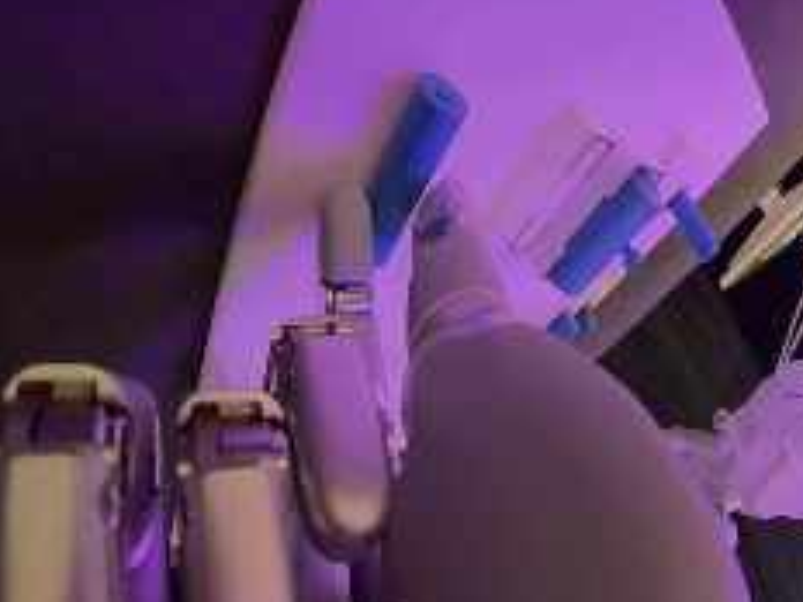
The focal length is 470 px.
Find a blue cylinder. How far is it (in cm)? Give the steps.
Pixel: (635, 205)
Opposite edges: (554, 284), (655, 184)
Size in the image = √((655 − 554)² + (284 − 184)²) = 142 px
Actual size ≈ 6.1 cm
Depth = focal length × actual size ÷ size in the image = 470 × 6.1 ÷ 142 = 20.2 cm
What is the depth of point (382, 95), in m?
0.112
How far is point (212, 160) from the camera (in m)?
0.102
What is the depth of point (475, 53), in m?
0.119
